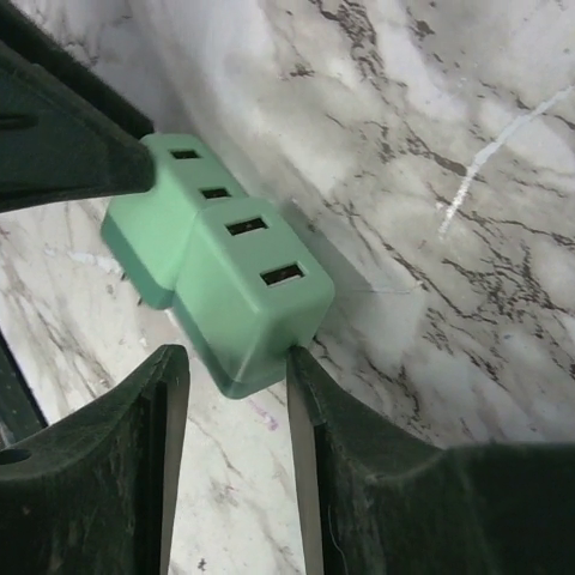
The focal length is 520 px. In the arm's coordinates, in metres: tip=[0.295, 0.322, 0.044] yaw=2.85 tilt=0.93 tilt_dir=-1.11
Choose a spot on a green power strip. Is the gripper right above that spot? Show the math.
Green power strip: at (217, 260)
Going straight down, the gripper lands at: (234, 356)
Offset right in the image: about 0.001 m
Offset up in the image: about 0.028 m
Image right, in the arm's axes = (cos(yaw), sin(yaw)) = (cos(2.85), sin(2.85)) = (-0.958, 0.287)
Image up, in the arm's axes = (-sin(yaw), cos(yaw)) = (-0.287, -0.958)
Move = offset right * image right + offset up * image up = 0.001 * (-0.958, 0.287) + 0.028 * (-0.287, -0.958) = (-0.009, -0.027) m
New position = tip + move = (0.295, 0.322) + (-0.009, -0.027) = (0.286, 0.295) m
Length of the move = sqrt((-0.009)^2 + (-0.027)^2) = 0.028 m
Lined up (within 0.02 m)? 0.028 >= 0.02, so no
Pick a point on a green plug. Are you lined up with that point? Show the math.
Green plug: at (150, 218)
Going straight down, the gripper lands at: (234, 356)
Offset right in the image: about -0.034 m
Offset up in the image: about 0.037 m
Image right, in the arm's axes = (cos(yaw), sin(yaw)) = (cos(2.85), sin(2.85)) = (-0.958, 0.287)
Image up, in the arm's axes = (-sin(yaw), cos(yaw)) = (-0.287, -0.958)
Move = offset right * image right + offset up * image up = -0.034 * (-0.958, 0.287) + 0.037 * (-0.287, -0.958) = (0.022, -0.045) m
New position = tip + move = (0.295, 0.322) + (0.022, -0.045) = (0.317, 0.277) m
Length of the move = sqrt(0.022^2 + (-0.045)^2) = 0.050 m
Lined up (within 0.02 m)? 0.050 >= 0.02, so no
